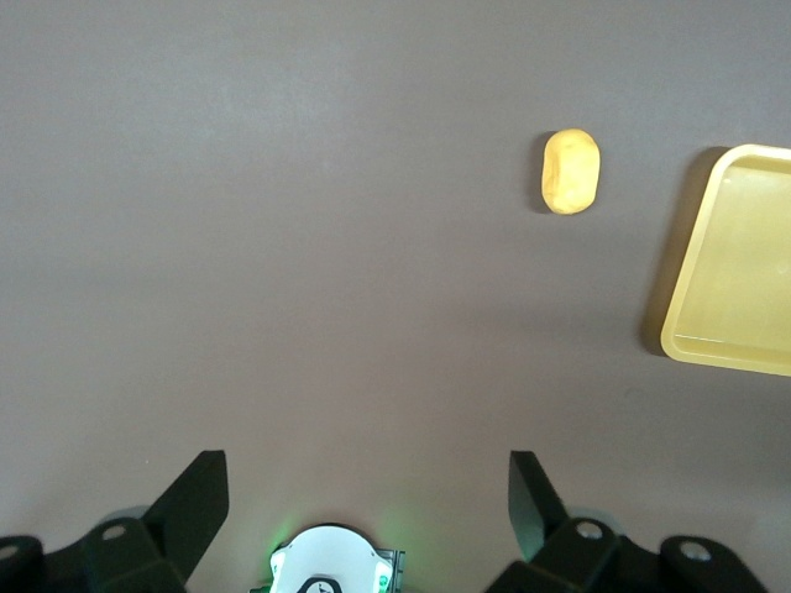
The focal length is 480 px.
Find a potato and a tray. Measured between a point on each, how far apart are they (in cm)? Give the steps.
Potato: at (570, 169), depth ≈ 53.0 cm
Tray: at (728, 283), depth ≈ 59.0 cm
Offset across the image ≈ 25.2 cm
Depth offset = 59.0 - 53.0 = 6.0 cm
Straight-line distance = √(offset across the image² + depth offset²) = √(25.2² + 6.0²) = 25.9 cm
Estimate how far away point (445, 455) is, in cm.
68.4
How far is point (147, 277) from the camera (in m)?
0.631
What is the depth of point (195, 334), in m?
0.651
